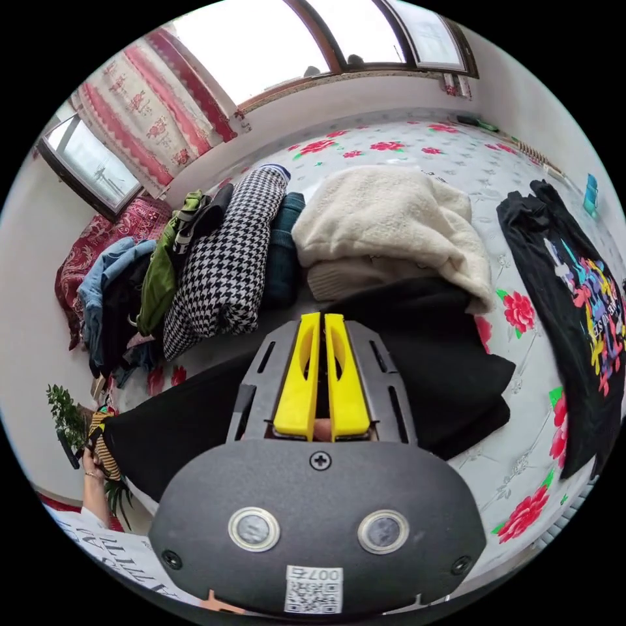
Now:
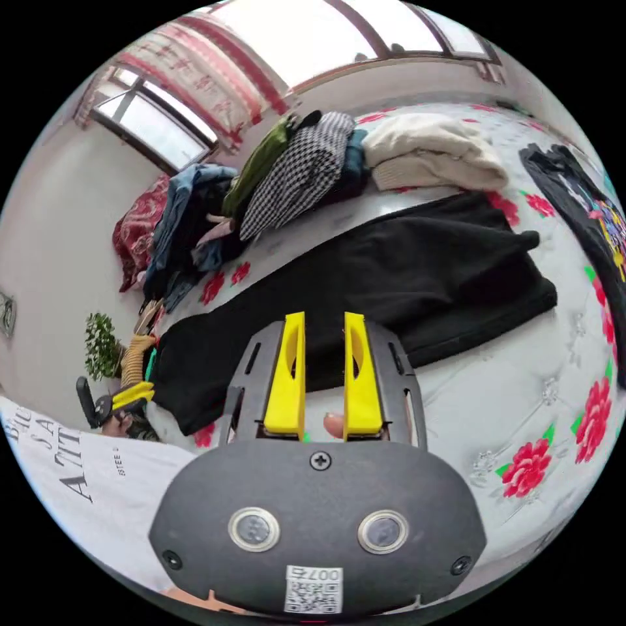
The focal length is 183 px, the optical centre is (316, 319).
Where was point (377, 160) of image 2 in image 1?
[312, 261]
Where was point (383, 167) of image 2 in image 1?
[320, 273]
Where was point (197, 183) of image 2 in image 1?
[105, 289]
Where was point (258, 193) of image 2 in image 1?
[168, 324]
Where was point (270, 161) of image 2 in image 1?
[165, 298]
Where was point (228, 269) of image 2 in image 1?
[165, 366]
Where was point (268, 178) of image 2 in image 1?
[172, 310]
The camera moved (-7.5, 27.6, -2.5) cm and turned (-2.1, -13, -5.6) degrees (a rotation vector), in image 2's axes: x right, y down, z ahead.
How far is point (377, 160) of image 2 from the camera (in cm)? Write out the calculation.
In image 1: (312, 261)
Lens distortion: too large to triangulate
Depth by eye ≈ 33.3 cm
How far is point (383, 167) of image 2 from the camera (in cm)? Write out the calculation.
In image 1: (320, 273)
Lens distortion: too large to triangulate
Depth by eye ≈ 33.3 cm
